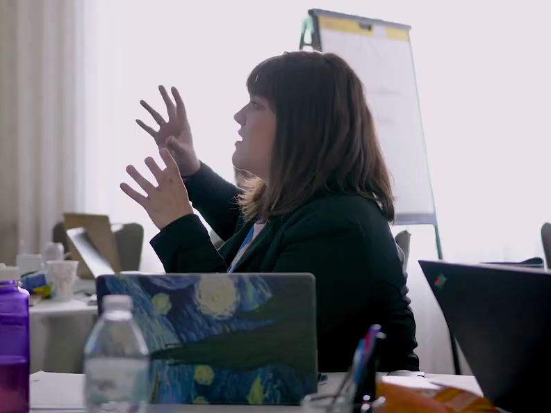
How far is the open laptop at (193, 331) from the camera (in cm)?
120.1
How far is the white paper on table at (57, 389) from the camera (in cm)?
139.5
